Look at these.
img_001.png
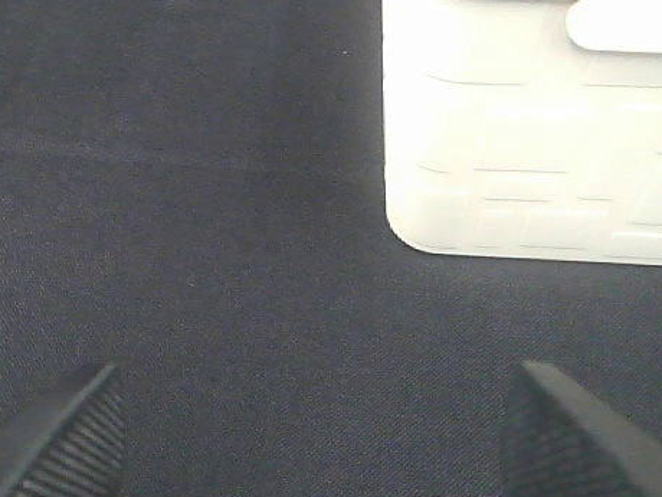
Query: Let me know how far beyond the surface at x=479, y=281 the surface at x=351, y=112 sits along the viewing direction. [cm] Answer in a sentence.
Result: Along the optical axis, the surface at x=351, y=112 is offset behind the surface at x=479, y=281 by 9 cm.
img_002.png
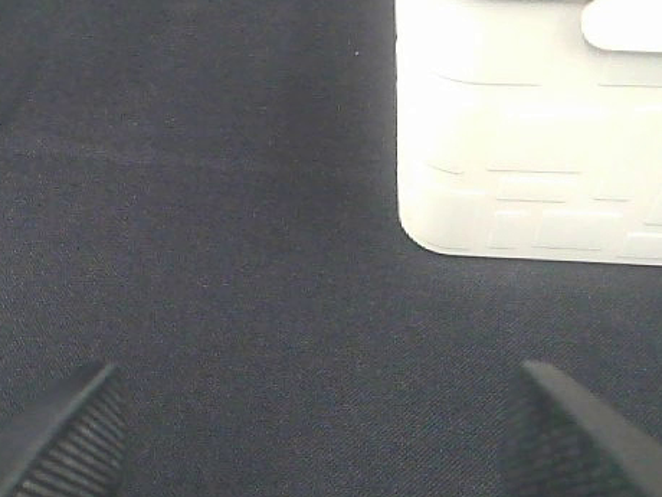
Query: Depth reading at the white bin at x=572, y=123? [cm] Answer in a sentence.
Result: As far as I can tell, the white bin at x=572, y=123 is 30 cm from the camera.
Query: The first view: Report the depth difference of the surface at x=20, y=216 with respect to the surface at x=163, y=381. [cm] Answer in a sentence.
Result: The surface at x=20, y=216 is farther from the camera than the surface at x=163, y=381 by 7 cm.
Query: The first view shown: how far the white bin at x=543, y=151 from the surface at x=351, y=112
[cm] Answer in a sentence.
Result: Going straight from the white bin at x=543, y=151 to the surface at x=351, y=112 covers 19 cm.
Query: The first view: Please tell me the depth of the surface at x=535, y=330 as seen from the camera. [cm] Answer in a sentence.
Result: Measured from the camera, the surface at x=535, y=330 is 37 cm away.
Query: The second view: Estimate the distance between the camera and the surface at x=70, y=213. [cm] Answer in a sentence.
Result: The surface at x=70, y=213 appears at a camera distance of 43 cm.
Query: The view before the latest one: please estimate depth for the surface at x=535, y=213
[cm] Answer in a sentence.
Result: The z-distance from the camera to the surface at x=535, y=213 is 36 cm.
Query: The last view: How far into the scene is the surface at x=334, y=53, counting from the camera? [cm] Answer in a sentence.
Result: The z-distance from the camera to the surface at x=334, y=53 is 52 cm.
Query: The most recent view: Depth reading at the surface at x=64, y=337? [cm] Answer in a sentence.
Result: The surface at x=64, y=337 is at a depth of 37 cm.
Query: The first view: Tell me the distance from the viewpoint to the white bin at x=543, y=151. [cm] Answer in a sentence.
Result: Relative to the camera, the white bin at x=543, y=151 sits at a depth of 31 cm.
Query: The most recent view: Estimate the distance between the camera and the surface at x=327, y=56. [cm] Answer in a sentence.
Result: Looking through the camera, the surface at x=327, y=56 is about 52 cm away.
